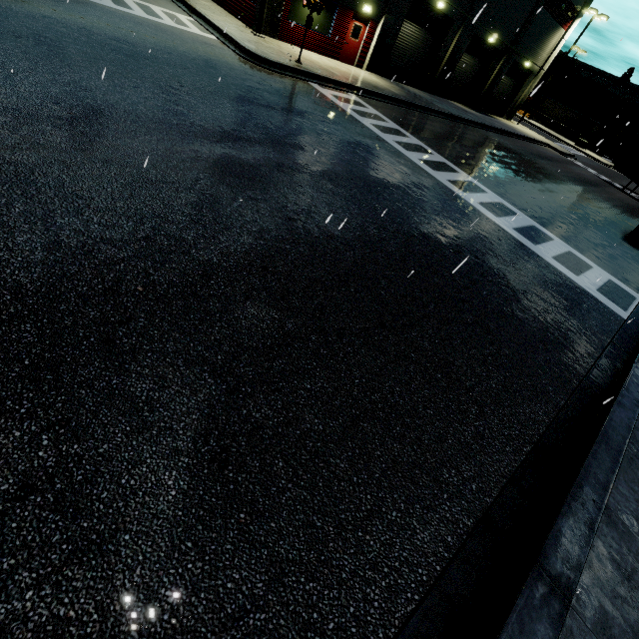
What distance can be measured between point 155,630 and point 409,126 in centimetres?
1809

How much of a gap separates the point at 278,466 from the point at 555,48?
46850 mm

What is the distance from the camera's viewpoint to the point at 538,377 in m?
4.99

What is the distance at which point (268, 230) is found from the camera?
5156mm

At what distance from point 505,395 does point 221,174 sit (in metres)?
5.92

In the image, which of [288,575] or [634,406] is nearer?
[288,575]

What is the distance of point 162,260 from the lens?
154 inches

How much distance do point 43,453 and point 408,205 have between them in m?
8.17

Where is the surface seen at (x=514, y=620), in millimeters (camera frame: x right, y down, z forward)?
(1421, 2192, 2326)

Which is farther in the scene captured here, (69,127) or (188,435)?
(69,127)

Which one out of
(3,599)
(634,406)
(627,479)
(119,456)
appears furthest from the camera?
(634,406)

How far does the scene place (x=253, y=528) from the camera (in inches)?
94.6

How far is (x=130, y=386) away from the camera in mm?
2785

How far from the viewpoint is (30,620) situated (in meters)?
1.77

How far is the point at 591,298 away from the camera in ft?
26.7

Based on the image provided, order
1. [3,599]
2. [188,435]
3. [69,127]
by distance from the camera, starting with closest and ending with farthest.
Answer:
1. [3,599]
2. [188,435]
3. [69,127]

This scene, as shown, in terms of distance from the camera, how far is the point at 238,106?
8680 mm

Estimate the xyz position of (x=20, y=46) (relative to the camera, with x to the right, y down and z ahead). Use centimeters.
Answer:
(-612, -559, 654)

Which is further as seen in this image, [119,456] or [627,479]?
[627,479]

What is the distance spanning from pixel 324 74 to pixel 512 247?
12.7m

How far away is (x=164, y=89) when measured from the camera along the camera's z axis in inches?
302

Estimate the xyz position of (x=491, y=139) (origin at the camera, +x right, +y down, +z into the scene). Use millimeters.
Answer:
(12070, -12630, 22391)

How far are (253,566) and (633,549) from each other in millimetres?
3681
